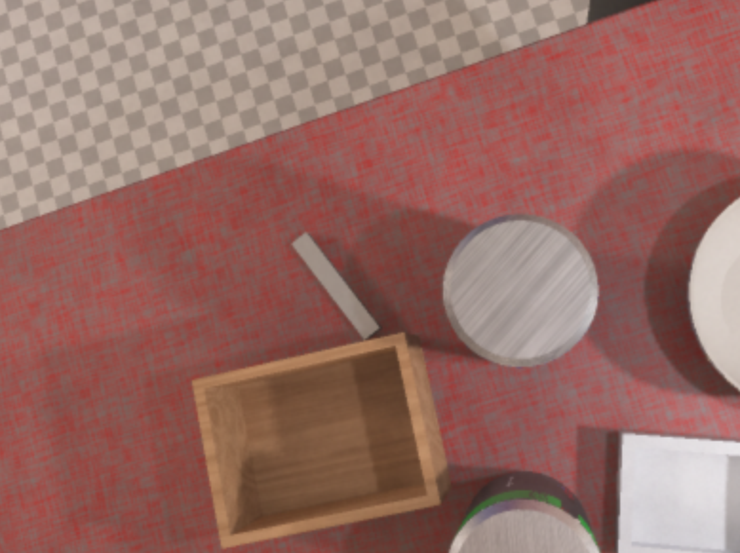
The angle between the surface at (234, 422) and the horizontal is 89°.
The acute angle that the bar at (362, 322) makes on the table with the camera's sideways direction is 52°.
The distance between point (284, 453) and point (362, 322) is 3.7 inches.
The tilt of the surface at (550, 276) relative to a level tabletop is 0°.
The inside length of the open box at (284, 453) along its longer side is 4.3 inches.
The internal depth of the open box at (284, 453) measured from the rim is 2.2 inches.
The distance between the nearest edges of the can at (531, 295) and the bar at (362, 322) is 2.0 inches.
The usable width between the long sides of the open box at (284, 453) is 3.2 inches.
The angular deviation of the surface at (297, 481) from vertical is 90°.
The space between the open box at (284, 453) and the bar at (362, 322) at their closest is 0.2 inches.
